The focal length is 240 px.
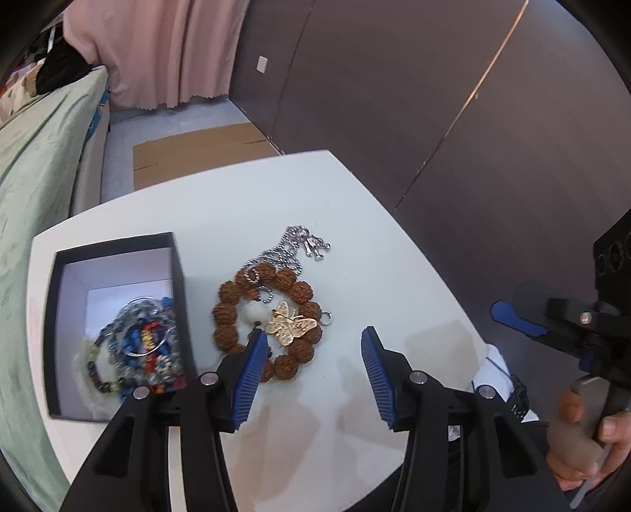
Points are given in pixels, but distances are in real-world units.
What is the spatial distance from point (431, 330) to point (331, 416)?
136 mm

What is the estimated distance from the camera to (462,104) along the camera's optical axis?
395 millimetres

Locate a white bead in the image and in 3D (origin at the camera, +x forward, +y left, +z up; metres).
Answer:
(254, 313), at (0.178, 0.046, -0.033)

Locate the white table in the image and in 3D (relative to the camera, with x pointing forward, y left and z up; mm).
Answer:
[221, 205], at (237, 100, 68)

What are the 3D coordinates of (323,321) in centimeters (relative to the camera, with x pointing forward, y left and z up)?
(20.4, -0.7, -4.4)

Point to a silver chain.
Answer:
(294, 250)

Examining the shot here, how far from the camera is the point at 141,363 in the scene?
12.6 cm

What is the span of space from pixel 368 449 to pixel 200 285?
0.631 ft

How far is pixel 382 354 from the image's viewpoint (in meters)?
0.09

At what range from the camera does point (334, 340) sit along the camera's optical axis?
0.20 meters

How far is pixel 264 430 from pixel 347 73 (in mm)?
902

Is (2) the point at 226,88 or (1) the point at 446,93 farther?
(2) the point at 226,88

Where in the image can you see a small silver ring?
(326, 317)

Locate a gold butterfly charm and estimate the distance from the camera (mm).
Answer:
[290, 325], 183 mm

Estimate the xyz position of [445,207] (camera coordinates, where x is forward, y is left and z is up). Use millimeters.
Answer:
(557, -344, 163)

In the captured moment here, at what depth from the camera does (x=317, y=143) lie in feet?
2.80

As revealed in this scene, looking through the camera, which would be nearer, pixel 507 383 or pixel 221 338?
pixel 221 338

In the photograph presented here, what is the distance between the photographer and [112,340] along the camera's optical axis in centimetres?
12.2

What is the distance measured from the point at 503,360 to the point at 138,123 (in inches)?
80.27

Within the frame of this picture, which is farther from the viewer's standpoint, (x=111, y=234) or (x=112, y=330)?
(x=111, y=234)

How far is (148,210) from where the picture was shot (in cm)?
20.6

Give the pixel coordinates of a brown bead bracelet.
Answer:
[233, 311]

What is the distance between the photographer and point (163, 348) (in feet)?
0.46
